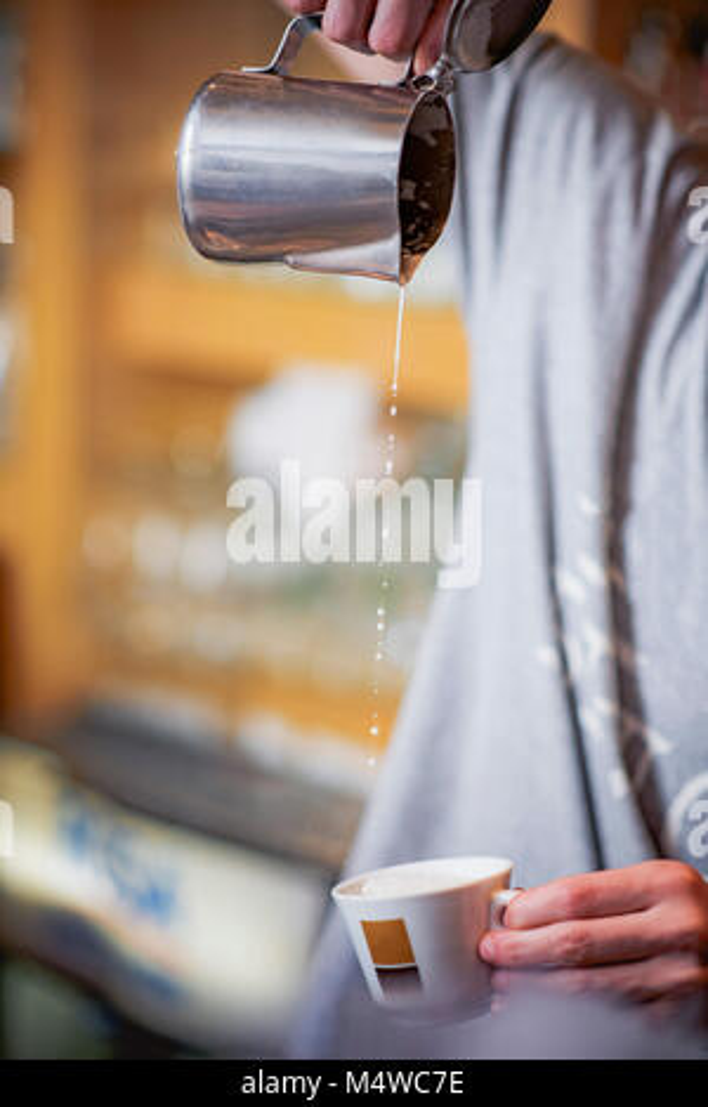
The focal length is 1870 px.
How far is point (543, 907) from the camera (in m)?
0.775
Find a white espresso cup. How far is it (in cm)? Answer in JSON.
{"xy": [428, 933], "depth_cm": 74.5}
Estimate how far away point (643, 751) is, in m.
0.859
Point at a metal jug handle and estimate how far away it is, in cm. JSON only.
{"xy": [317, 24], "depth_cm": 78.2}
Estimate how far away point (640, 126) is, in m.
0.894
